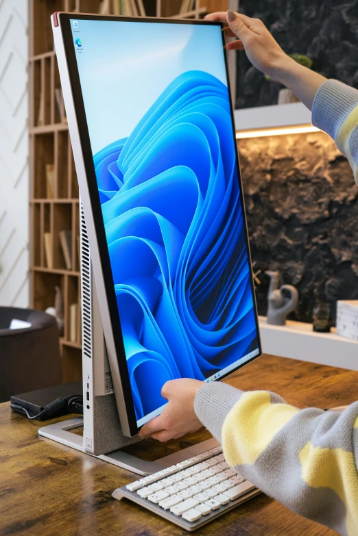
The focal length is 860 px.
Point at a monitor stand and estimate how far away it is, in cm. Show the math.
Position in the image: (102, 393)
Endpoints: (81, 208), (123, 467)
Size in the image = √((123 − 81)² + (467 − 208)²) = 262 px
Real size ≈ 39.0 cm
Depth = focal length × real size / size in the image = 860 × 39.0 / 262 = 128.0 cm
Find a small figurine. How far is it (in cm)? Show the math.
Position in the image: (280, 300)
Endpoints: (278, 272), (281, 325)
Size in the image = √((281 − 278)² + (325 − 272)²) = 53 px
Real size ≈ 20.0 cm
Depth = focal length × real size / size in the image = 860 × 20.0 / 53 = 324.5 cm
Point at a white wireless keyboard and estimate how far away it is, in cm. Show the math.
Position in the image: (191, 490)
Endpoints: (112, 495), (252, 485)
Size in the image = √((252 − 112)² + (495 − 485)²) = 140 px
Real size ≈ 19.0 cm
Depth = focal length × real size / size in the image = 860 × 19.0 / 140 = 116.7 cm
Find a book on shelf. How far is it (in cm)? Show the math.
Position in the image: (66, 246)
Endpoints: (64, 229), (68, 269)
Size in the image = √((68 − 64)² + (269 − 229)²) = 40 px
Real size ≈ 19.9 cm
Depth = focal length × real size / size in the image = 860 × 19.9 / 40 = 427.9 cm
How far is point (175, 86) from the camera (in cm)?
135.8
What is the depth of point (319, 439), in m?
1.032
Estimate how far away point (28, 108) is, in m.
4.502
